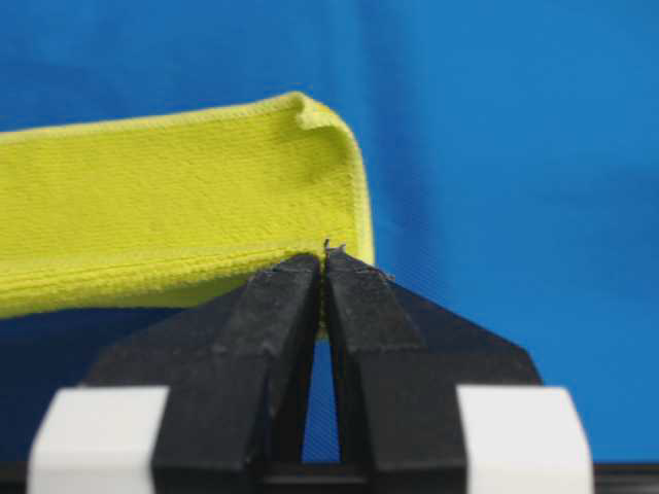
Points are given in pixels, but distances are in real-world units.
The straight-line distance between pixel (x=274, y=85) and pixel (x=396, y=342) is 0.151 m.
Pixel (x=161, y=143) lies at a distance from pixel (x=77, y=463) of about 0.137 m.
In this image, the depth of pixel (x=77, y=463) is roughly 0.063 m.
